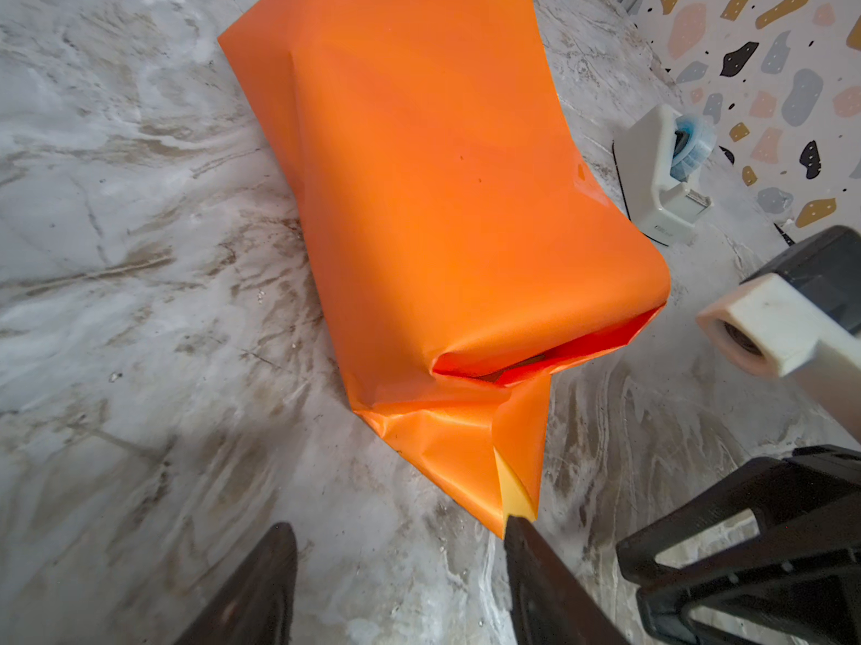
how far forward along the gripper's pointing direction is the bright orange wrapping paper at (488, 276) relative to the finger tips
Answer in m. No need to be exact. 0.05 m
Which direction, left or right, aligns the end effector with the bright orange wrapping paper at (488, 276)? Right
